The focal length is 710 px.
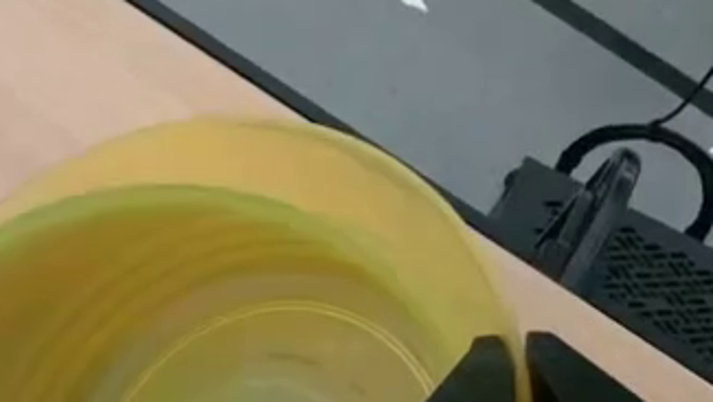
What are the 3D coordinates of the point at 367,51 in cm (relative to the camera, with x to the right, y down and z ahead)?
(2.7, -28.8, 139.4)

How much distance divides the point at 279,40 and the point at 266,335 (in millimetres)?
1268

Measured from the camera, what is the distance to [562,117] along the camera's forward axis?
1.39m

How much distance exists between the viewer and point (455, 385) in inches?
3.24

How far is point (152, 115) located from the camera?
0.729 ft

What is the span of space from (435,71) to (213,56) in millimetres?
1194

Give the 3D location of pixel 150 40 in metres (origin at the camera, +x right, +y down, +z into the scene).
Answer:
(-0.064, -0.050, 0.235)

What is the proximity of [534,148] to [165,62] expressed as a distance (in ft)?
3.89

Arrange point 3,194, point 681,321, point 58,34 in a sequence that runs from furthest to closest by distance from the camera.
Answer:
point 681,321 → point 58,34 → point 3,194

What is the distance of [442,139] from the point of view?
132.3 centimetres

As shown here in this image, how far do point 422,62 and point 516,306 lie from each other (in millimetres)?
1233

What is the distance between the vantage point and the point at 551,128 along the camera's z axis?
137.3 cm

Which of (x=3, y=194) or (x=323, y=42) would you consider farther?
(x=323, y=42)

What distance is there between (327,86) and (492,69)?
13.43 inches

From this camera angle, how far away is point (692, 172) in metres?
1.31

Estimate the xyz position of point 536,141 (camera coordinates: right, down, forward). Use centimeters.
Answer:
(35.3, -11.5, 135.4)

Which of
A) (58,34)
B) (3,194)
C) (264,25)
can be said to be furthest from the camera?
(264,25)

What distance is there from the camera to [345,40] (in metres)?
1.40

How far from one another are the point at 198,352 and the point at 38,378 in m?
0.03

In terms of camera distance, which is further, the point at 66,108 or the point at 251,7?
the point at 251,7

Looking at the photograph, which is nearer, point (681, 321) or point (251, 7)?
point (681, 321)

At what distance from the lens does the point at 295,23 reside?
139.8cm

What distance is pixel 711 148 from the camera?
1.42 meters
